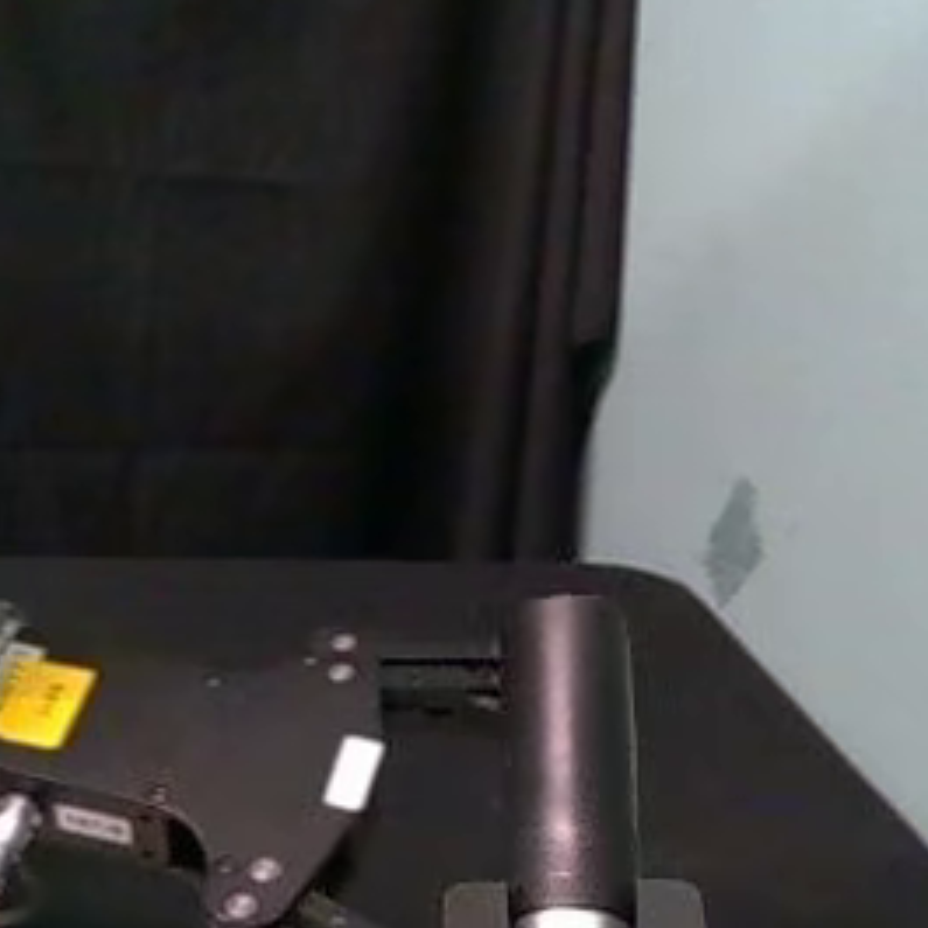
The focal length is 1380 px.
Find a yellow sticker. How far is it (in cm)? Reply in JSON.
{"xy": [36, 705], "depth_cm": 32.8}
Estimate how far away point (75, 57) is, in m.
0.84
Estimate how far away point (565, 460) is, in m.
1.03
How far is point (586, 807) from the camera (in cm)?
15.3
